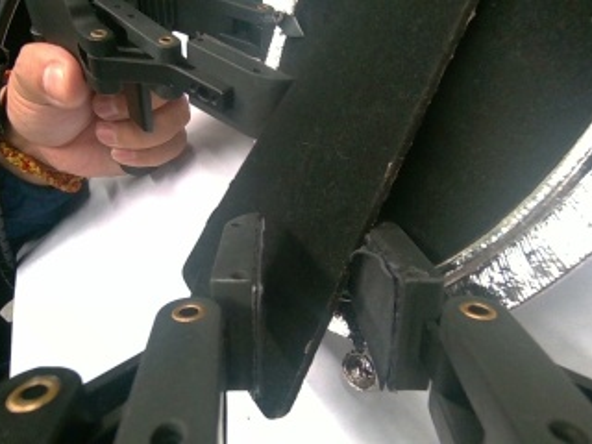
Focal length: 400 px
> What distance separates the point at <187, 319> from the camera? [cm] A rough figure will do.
The point at <187, 319> sits about 7 cm away.
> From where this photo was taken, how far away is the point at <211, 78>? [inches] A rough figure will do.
Depth: 5 in.
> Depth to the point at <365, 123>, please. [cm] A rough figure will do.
Looks like 9 cm.
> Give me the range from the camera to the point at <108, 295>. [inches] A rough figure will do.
About 8 in from the camera.
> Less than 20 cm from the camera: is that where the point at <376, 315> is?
Yes.
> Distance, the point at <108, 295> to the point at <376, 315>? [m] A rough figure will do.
It's about 0.17 m.
